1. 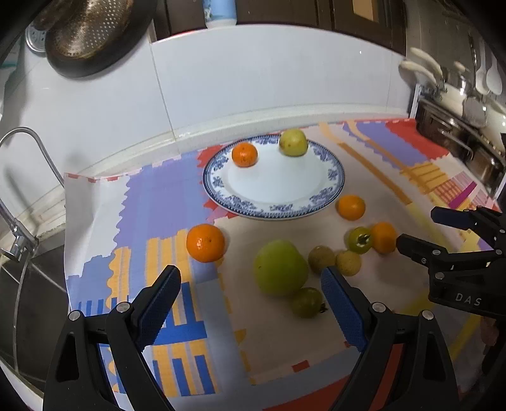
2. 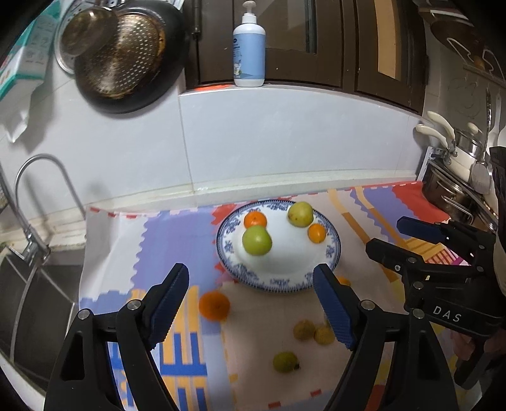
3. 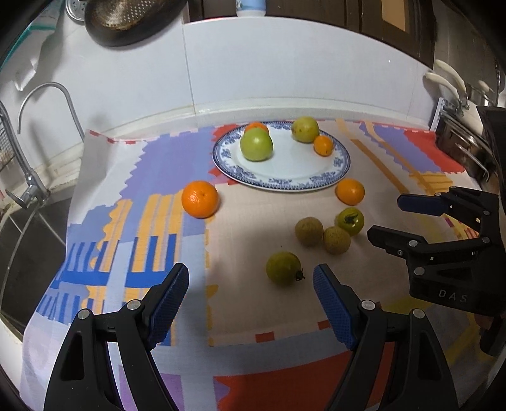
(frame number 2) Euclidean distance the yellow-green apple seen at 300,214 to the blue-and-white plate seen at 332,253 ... 90mm
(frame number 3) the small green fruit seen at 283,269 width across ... 28mm
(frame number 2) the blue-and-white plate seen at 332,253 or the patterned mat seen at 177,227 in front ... the blue-and-white plate
